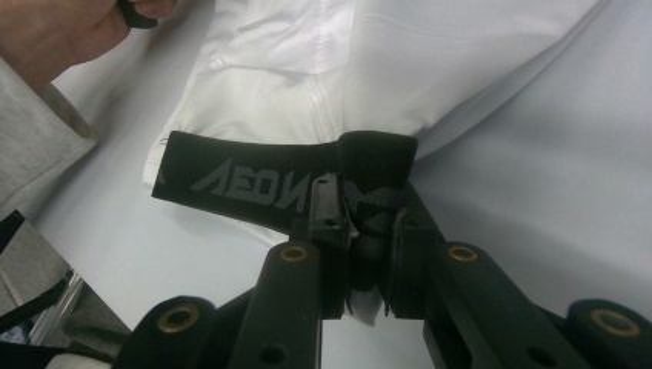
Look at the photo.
[INFO] farther one between the waistband at <237, 180> and the point at <520, 86>: the waistband at <237, 180>
[INFO] the garment at <385, 62> camera distance: 13.4 cm
[INFO] depth difference (the point at <145, 122> farther than the point at <526, 66>): 12.1 cm
[INFO] the point at <554, 229> distance from lens: 11.6 cm
